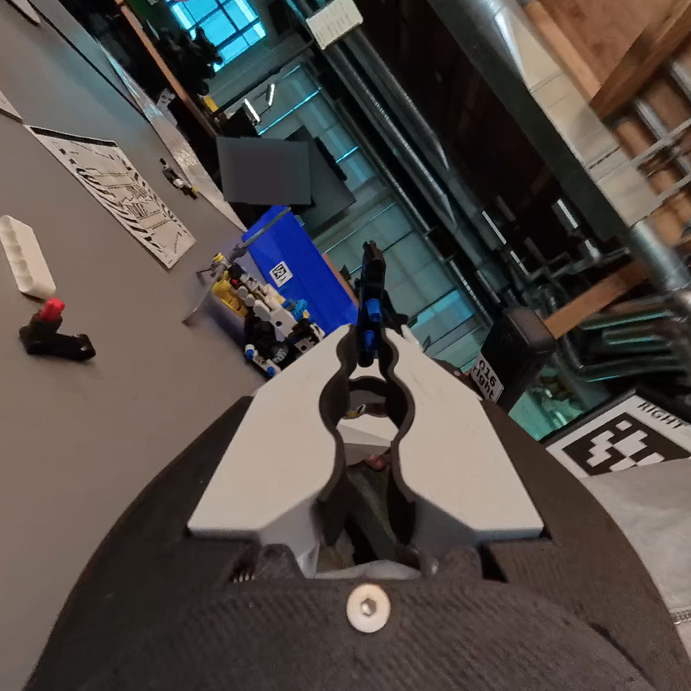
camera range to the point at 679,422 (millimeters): 604
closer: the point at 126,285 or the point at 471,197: point at 126,285
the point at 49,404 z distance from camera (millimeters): 127
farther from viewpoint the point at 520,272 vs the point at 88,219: point at 520,272
